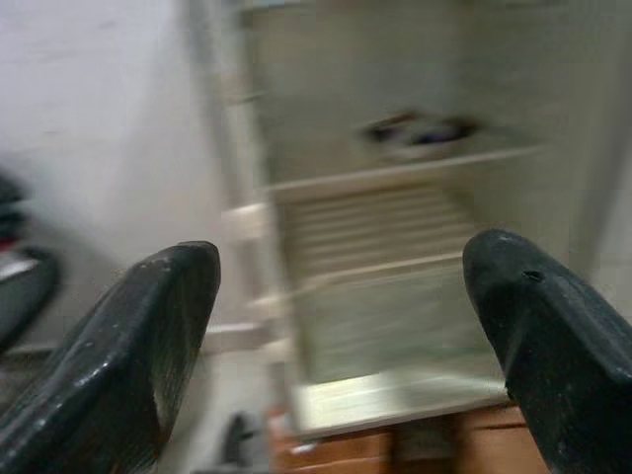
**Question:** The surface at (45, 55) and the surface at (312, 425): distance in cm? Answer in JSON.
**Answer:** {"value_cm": 85.3}

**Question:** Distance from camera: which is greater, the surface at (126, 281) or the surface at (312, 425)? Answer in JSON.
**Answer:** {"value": "surface at (312, 425)"}

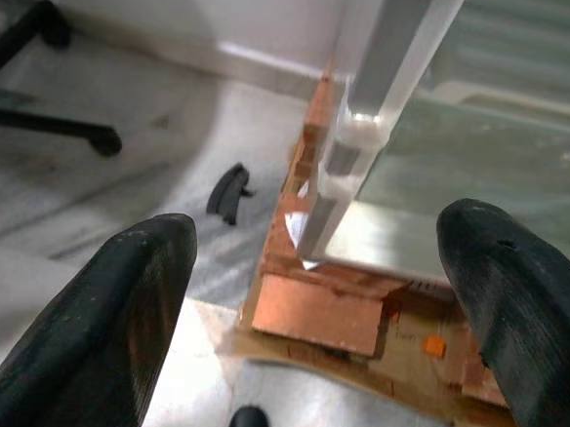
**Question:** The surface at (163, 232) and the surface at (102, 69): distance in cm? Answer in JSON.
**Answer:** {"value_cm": 95.0}

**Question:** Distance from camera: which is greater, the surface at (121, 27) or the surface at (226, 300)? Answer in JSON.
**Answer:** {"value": "surface at (121, 27)"}

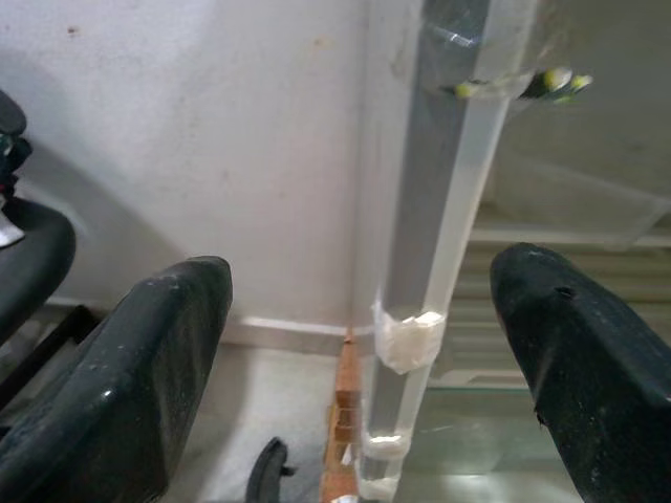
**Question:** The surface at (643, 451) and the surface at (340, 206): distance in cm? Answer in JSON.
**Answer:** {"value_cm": 68.3}

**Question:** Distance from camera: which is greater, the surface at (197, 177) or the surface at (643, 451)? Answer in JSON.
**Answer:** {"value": "surface at (197, 177)"}

